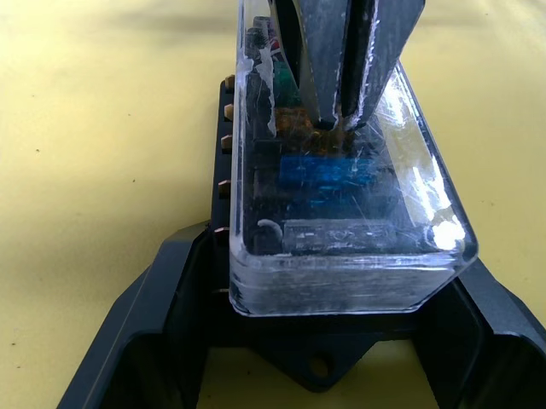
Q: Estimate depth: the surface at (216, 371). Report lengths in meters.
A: 0.078 meters
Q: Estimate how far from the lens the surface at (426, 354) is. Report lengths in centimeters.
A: 7.2 centimeters
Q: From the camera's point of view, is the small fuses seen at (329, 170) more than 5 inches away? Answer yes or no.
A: no
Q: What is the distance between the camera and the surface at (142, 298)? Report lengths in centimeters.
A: 6.0 centimeters
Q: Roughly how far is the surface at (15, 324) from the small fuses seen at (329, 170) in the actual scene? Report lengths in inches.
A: 3.3 inches
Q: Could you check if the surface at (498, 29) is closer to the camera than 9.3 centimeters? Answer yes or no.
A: no
